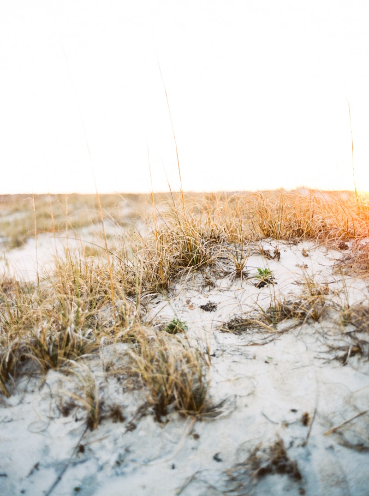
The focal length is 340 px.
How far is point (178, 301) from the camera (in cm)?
248.3
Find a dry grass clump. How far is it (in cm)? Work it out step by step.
Position in the image: (282, 313)
Edges: (220, 330), (325, 300)
Apparent span = √((325 - 220)² + (330 - 300)²) = 109 px
Physical span ≈ 68.0 cm
Depth = focal length × physical span / apparent span = 340 × 68.0 / 109 = 212.1 cm
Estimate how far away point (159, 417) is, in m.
1.587
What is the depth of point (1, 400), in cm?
176.6
